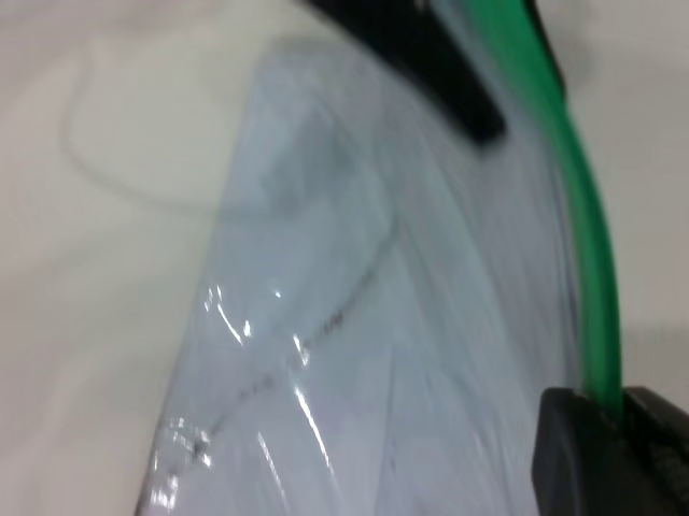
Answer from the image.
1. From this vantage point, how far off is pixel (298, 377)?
27.6 cm
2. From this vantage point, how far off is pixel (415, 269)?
27.0 cm
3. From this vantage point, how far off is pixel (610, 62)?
26.4 cm
